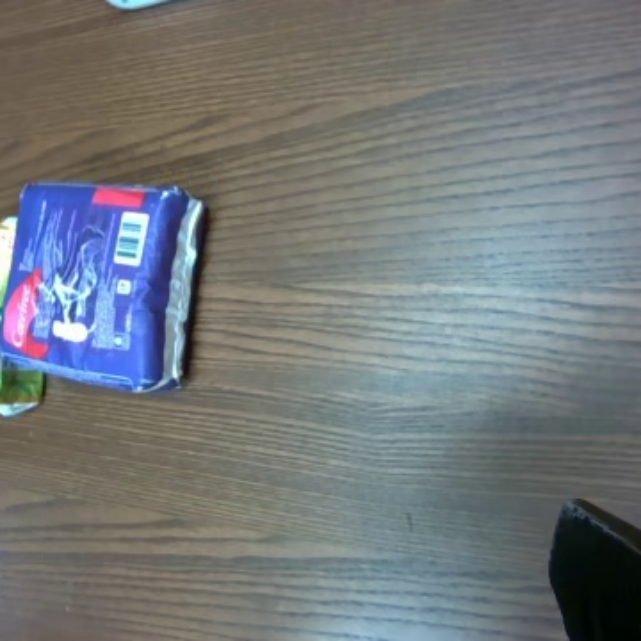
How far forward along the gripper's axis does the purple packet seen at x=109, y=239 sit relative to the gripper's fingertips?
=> 28.0 cm.
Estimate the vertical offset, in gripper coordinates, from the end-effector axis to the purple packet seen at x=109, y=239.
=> 3.5 cm down.
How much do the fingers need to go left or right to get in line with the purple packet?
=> 10.3 cm left.
